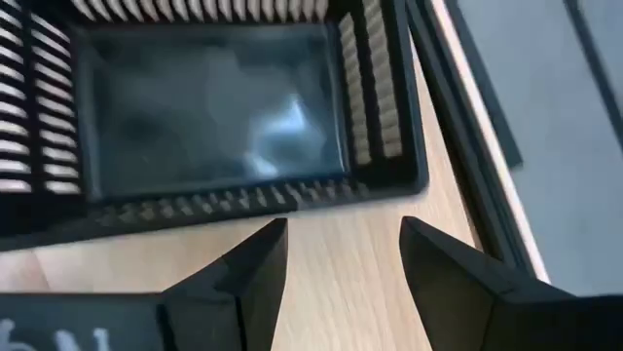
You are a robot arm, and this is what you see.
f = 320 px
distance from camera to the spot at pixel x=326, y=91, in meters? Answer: 0.181m
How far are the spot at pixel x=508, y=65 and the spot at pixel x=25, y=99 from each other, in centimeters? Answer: 118.8cm
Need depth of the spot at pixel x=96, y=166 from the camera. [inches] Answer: 6.3in
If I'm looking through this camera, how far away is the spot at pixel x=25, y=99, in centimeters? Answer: 13.2cm
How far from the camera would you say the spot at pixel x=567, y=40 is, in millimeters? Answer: 1053mm
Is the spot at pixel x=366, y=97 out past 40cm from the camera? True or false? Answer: False
